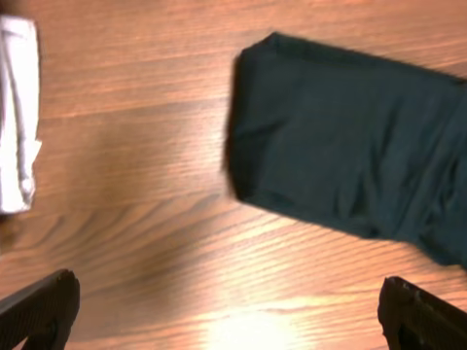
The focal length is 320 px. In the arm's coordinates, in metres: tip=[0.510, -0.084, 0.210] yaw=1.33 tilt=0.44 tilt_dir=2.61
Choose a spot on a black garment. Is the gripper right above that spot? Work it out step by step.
Black garment: at (383, 149)
Where the gripper would land: (199, 201)
Error right in the picture ≈ 0.186 m
Error up in the picture ≈ 0.054 m
Picture right, in the arm's axes = (cos(yaw), sin(yaw)) = (cos(1.33), sin(1.33)) = (0.238, 0.971)
Picture up, in the arm's axes = (-sin(yaw), cos(yaw)) = (-0.971, 0.238)
Move = error right × picture right + error up × picture up = 0.186 × (0.238, 0.971) + 0.054 × (-0.971, 0.238) = (-0.008, 0.193) m
New position = tip + move = (0.510, -0.084) + (-0.008, 0.193) = (0.502, 0.109) m
Distance to move = √((-0.008)² + 0.193²) = 0.193 m
Lined up (within 0.02 m)? 0.193 ≥ 0.02, so no
